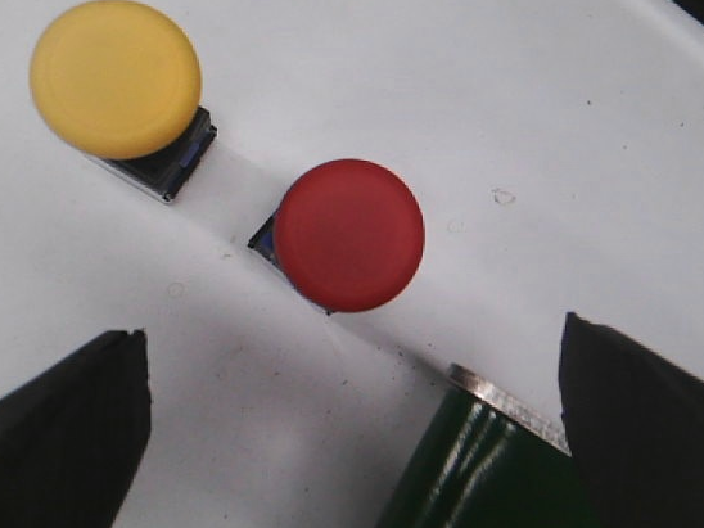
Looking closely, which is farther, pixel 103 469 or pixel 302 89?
pixel 302 89

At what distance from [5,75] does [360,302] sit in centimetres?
15.0

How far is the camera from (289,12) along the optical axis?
0.232 metres

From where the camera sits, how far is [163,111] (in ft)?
0.484

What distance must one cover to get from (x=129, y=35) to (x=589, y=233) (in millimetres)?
185

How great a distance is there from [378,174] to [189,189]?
0.293ft

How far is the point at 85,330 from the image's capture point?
0.696 ft

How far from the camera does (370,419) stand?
0.753ft

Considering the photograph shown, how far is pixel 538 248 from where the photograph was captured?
9.72 inches

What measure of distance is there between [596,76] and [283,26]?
0.425ft

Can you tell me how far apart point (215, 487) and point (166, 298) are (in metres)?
0.065

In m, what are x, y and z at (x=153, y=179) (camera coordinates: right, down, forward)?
(-0.058, -0.025, 0.185)

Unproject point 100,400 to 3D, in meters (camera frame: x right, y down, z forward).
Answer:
(-0.035, 0.019, 0.089)

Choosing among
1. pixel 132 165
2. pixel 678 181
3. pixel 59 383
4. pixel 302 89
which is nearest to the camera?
pixel 59 383

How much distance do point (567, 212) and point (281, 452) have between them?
0.465 feet

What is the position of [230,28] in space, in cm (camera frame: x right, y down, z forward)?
(-4.5, -8.6, 22.7)

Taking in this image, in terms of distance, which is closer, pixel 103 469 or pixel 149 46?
pixel 103 469

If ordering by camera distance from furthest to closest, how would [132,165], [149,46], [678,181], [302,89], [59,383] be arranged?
1. [678,181]
2. [302,89]
3. [132,165]
4. [149,46]
5. [59,383]

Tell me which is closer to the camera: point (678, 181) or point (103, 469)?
point (103, 469)

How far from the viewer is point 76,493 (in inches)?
3.25

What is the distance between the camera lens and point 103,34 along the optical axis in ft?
0.479

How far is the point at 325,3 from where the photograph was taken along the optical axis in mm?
235

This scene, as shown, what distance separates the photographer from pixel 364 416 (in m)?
0.229
